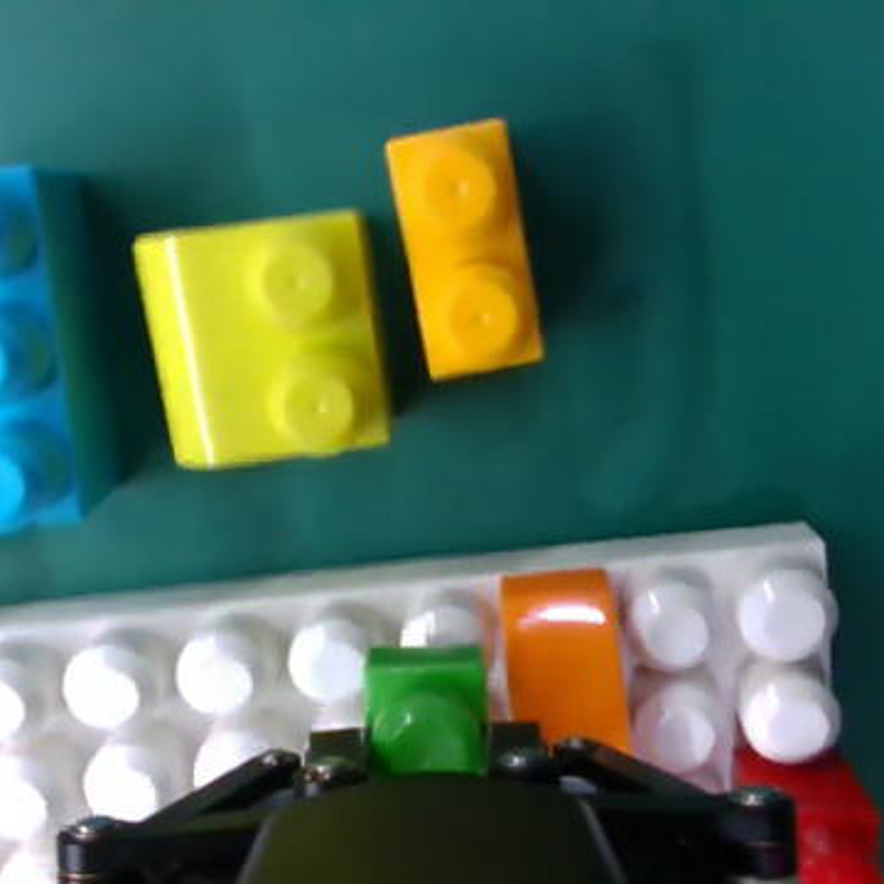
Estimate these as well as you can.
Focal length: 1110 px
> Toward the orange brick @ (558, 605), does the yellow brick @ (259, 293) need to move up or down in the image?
down
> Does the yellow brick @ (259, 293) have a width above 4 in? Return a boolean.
false
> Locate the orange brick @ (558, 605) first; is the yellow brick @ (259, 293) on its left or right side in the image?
left
